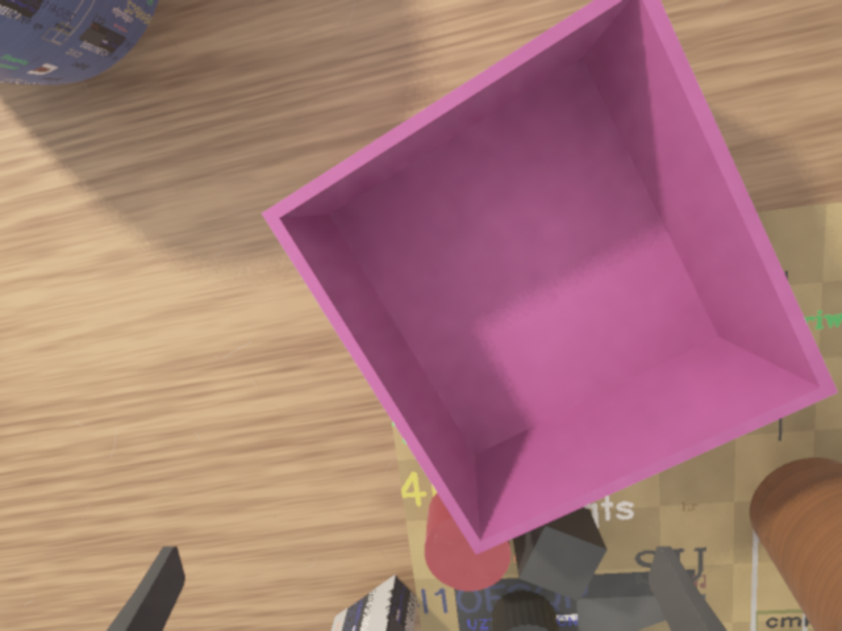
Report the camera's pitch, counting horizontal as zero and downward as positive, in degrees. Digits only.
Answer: 77
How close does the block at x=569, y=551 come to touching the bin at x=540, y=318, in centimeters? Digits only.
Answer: 3.0
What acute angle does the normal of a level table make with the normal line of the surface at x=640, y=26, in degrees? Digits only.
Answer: 90
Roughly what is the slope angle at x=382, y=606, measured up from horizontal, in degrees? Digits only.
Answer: 90
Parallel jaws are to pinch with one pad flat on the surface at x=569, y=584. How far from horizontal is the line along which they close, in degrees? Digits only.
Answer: 90
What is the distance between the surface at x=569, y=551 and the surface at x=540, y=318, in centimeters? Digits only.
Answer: 11.3
